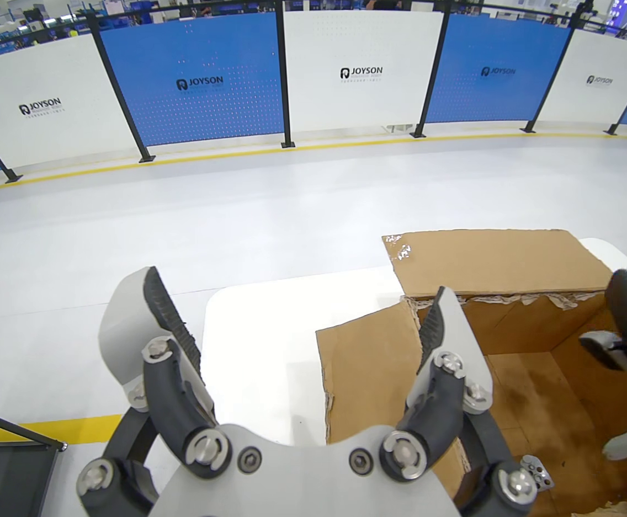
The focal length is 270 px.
The surface at (456, 211) appears at a camera distance of 6.5 ft.
The surface at (356, 138) appears at a camera distance of 9.6 ft.
The surface at (422, 43) appears at a camera distance of 7.9 ft.
The surface at (309, 153) appears at a camera distance of 8.7 ft.
